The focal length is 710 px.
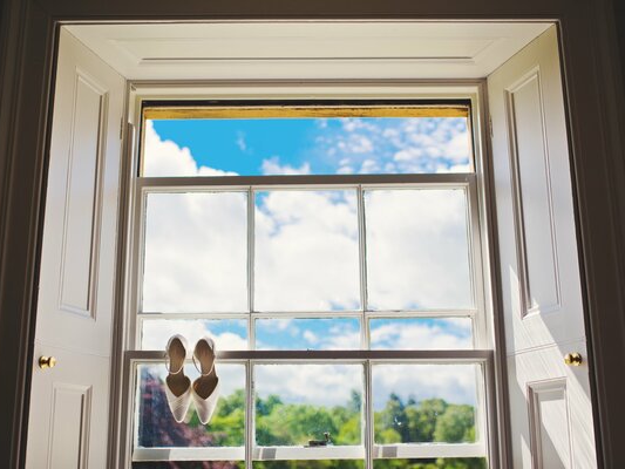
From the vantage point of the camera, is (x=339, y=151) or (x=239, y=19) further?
(x=339, y=151)

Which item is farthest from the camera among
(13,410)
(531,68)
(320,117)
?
(320,117)

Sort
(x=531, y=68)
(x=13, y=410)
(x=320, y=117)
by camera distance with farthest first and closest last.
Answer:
(x=320, y=117) → (x=531, y=68) → (x=13, y=410)

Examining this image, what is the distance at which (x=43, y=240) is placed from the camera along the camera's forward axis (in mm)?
2503

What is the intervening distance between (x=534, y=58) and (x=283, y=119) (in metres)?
1.17

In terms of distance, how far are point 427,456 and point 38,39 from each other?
2.27 m

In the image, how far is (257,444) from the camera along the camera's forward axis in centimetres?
304

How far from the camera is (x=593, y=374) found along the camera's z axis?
2.43 meters

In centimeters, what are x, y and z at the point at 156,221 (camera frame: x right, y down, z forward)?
(-72, -6, 329)

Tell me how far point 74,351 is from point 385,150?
65.3 inches

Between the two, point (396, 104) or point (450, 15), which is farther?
point (396, 104)

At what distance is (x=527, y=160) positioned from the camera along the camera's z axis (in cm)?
292

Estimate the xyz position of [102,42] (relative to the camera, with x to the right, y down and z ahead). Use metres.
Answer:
(-0.85, -0.78, 2.88)

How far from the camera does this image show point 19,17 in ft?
8.48

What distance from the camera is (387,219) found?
130 inches

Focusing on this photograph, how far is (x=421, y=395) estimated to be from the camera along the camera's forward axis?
3.09 m

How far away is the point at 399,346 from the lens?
316 cm

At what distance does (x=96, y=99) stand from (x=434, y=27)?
1426mm

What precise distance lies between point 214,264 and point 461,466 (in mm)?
1385

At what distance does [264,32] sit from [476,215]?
1265mm

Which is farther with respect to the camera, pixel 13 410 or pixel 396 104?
pixel 396 104

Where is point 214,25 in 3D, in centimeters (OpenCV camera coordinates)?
(-38, -80, 273)

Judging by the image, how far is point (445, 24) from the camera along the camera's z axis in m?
2.76
